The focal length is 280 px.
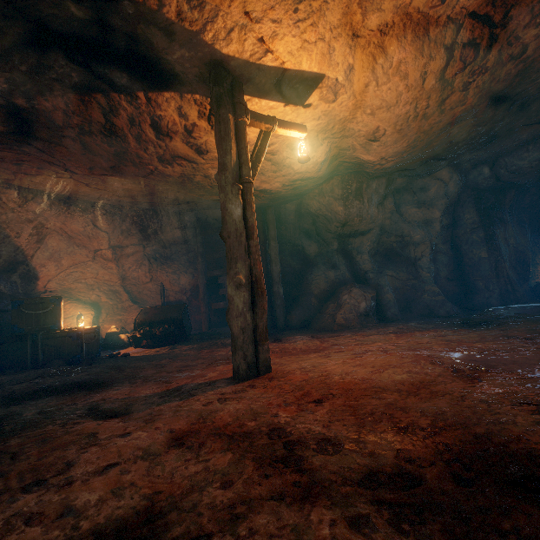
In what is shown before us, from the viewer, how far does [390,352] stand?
4.22m

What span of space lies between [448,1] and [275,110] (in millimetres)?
3093

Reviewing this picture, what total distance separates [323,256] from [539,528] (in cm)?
1009

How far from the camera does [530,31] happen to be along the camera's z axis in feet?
14.8

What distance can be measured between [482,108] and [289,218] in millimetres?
6230

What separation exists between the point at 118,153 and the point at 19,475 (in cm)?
586

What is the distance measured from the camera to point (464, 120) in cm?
626

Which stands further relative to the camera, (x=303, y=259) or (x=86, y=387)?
(x=303, y=259)

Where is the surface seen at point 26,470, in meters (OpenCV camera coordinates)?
(-1.60, 1.31, 1.83)

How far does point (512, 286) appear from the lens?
10.0 m

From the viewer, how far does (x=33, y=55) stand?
4.08m

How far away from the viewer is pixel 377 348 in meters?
4.74

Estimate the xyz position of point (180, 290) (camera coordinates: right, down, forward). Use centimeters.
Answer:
(-395, 90, 1226)

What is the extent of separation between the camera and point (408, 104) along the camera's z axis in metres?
5.71

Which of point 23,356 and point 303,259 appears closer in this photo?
point 23,356

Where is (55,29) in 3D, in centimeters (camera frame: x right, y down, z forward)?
(-290, -326, 383)

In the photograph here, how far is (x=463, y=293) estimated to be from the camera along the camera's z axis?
1080 centimetres

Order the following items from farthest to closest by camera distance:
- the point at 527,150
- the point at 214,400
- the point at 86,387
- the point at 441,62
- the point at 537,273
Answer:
the point at 537,273
the point at 527,150
the point at 441,62
the point at 86,387
the point at 214,400

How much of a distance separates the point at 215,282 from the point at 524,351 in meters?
11.0

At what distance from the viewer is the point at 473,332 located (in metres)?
5.21

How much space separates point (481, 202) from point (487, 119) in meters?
5.08

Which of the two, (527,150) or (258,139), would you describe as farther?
(527,150)

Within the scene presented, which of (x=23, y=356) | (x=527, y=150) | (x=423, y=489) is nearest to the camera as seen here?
(x=423, y=489)
